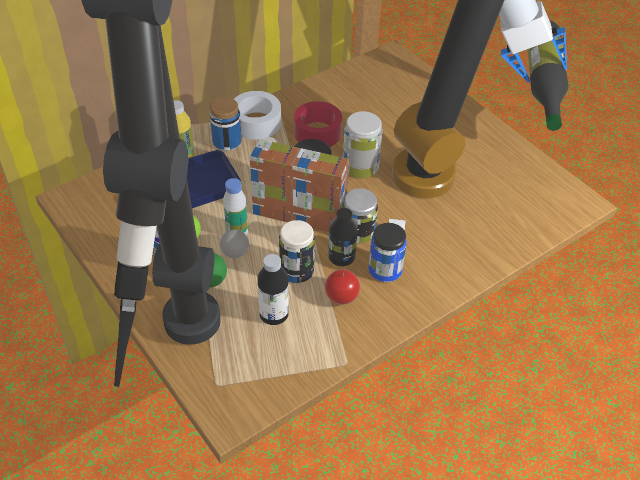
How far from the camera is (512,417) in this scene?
240.2 cm

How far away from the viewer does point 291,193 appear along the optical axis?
1.65 meters

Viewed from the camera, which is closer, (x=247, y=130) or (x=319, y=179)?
(x=319, y=179)

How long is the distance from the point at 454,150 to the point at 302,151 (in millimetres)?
319

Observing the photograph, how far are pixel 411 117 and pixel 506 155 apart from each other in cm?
28.6

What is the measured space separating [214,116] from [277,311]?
500mm

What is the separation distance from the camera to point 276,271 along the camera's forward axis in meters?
1.45

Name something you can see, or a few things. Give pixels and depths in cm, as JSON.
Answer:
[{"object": "bottle", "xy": [235, 206], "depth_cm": 160.7}]

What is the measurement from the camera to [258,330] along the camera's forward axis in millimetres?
1532

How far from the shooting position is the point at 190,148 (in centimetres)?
181.1

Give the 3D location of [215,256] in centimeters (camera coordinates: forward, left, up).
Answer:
(156.6, 19.5, -3.1)

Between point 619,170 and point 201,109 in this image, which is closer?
point 201,109

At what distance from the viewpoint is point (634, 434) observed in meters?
2.37

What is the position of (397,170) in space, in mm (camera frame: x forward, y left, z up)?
(1773, -164, 147)

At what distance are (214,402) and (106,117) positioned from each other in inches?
33.61

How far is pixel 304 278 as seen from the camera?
1.60m

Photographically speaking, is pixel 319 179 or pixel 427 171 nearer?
pixel 319 179

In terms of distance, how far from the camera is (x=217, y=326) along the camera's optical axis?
1.52m
